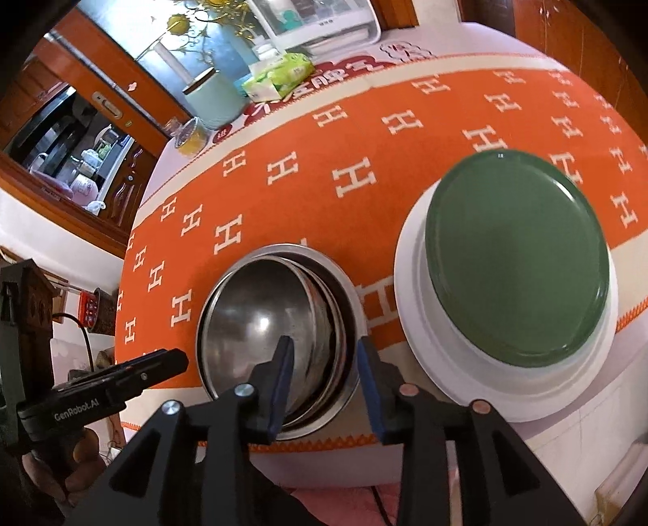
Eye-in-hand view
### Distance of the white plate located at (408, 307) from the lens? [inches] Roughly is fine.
It's about 7 inches away.

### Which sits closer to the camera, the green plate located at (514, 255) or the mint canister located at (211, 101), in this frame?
Closer: the green plate

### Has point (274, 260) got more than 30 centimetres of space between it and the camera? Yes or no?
No.

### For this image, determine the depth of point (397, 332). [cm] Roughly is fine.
I'd say 19 centimetres.

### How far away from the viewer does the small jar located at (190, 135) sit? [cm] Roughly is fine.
42 centimetres.

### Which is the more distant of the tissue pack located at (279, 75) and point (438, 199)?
The tissue pack located at (279, 75) lies farther out.

